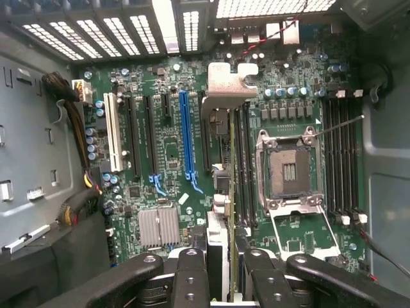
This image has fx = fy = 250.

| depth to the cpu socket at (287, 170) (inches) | 12 |
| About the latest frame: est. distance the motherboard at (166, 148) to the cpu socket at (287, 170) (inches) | 6 |
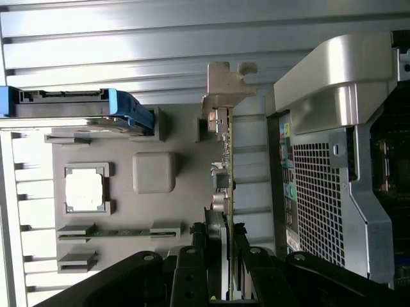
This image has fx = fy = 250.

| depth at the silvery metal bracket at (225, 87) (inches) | 5 |
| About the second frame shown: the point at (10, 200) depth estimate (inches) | 13 |
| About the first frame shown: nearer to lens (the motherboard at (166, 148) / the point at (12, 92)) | point at (12, 92) |
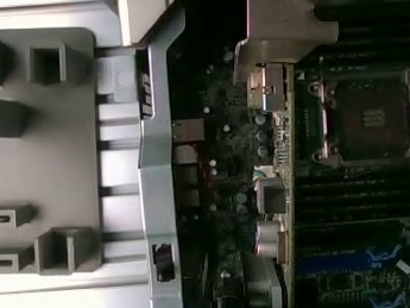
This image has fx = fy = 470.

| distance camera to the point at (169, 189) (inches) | 9 |
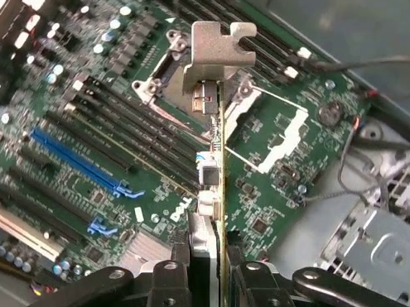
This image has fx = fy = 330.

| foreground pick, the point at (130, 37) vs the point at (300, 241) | point at (130, 37) |
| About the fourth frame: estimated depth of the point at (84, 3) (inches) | 11 |
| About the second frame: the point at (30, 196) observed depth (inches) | 13 |
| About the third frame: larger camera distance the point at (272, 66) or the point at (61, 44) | point at (61, 44) |
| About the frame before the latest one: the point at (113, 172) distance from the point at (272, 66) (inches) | 11 |
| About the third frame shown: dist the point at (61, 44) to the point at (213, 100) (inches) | 5 |
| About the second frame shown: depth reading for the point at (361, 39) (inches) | 6 |
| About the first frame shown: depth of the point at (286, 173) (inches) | 12 |
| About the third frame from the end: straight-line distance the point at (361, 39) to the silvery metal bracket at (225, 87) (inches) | 4 |
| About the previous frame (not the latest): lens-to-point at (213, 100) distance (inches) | 15 |
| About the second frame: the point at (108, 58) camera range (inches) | 13 |
